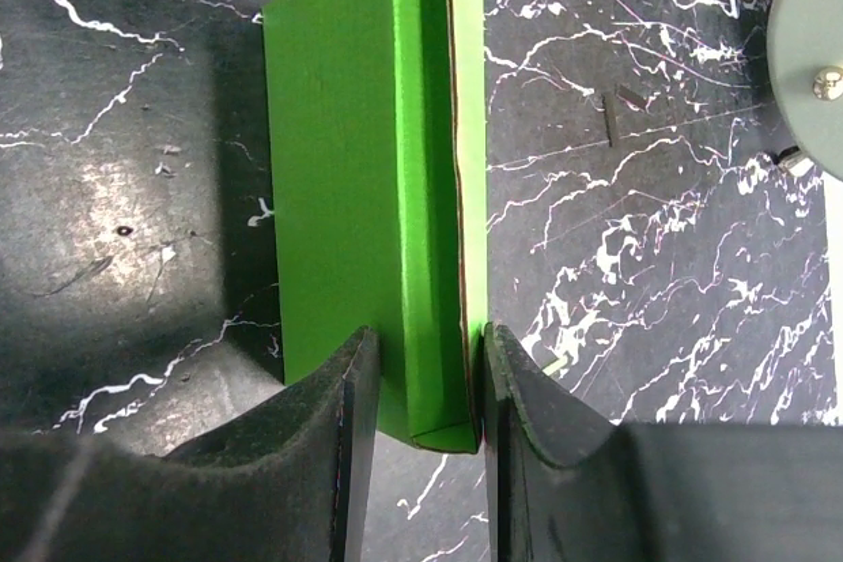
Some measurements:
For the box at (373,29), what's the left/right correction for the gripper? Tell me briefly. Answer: Estimate: 1.2cm left.
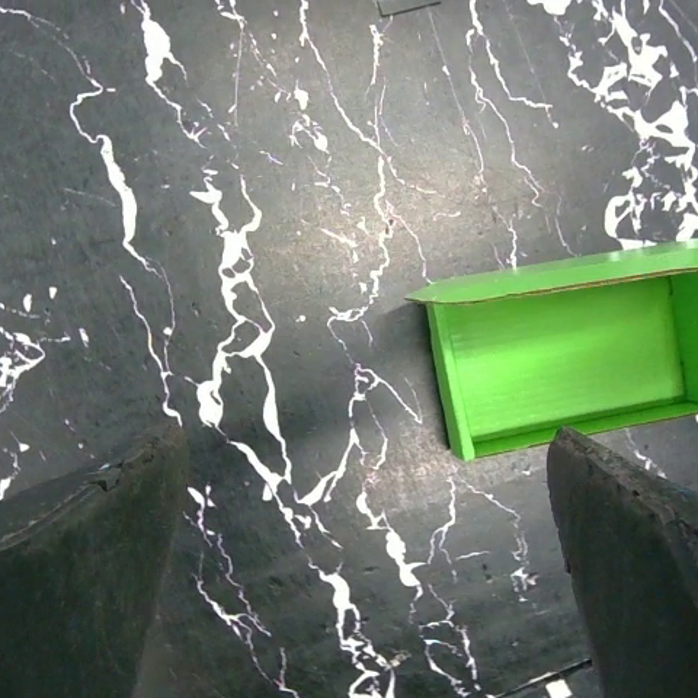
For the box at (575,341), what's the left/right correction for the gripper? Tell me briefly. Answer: Estimate: 9.8cm right.
